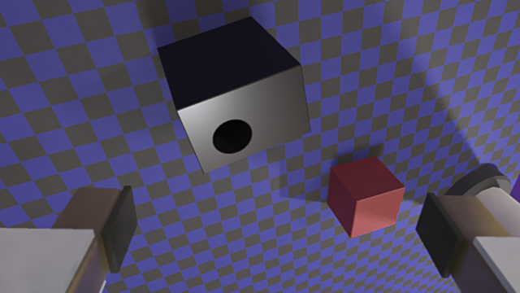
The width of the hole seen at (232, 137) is 2.1 centimeters.
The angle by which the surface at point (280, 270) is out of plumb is 90 deg.
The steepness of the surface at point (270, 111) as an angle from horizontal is 0 deg.
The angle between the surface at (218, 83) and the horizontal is 90 deg.
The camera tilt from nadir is 41 deg.
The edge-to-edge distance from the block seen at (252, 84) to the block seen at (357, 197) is 12.6 centimeters.
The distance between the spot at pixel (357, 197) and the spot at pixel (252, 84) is 17.9 centimeters.
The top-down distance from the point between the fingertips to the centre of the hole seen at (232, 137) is 3.2 centimeters.
